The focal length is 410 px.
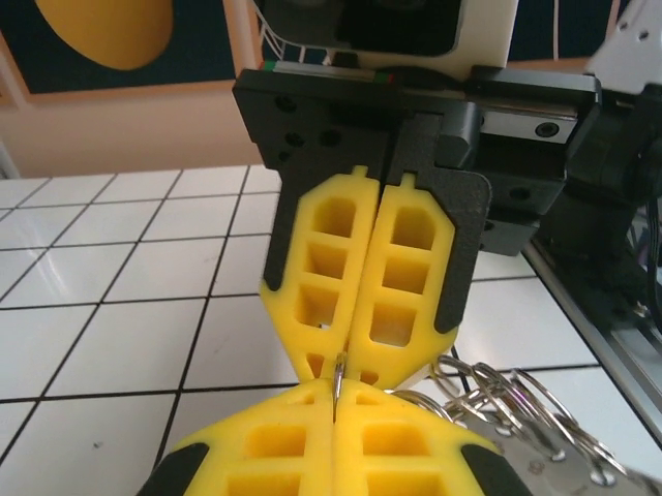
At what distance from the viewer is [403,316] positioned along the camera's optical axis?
101mm

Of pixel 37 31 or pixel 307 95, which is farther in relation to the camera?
pixel 37 31

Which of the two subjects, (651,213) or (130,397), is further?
(651,213)

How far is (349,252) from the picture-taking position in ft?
0.337

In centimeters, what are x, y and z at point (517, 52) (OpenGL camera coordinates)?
(27.0, 28.4, -58.0)

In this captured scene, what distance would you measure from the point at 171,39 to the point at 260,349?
0.480 m

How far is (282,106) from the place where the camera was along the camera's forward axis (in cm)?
12.0

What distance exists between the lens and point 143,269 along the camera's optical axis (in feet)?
1.350

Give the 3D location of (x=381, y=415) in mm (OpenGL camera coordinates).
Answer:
(9, -30, -74)

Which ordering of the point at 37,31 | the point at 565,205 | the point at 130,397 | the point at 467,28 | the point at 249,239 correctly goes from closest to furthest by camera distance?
1. the point at 467,28
2. the point at 130,397
3. the point at 565,205
4. the point at 249,239
5. the point at 37,31

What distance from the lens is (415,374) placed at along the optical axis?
10.0 cm

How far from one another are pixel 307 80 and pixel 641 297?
347 millimetres

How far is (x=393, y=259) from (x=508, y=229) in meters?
0.062

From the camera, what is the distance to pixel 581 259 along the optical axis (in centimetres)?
36.4

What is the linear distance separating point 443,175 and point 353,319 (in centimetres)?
4.3

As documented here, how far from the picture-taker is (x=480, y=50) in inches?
3.96

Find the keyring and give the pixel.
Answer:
[497,393]

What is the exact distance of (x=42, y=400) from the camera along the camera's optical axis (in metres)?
0.289
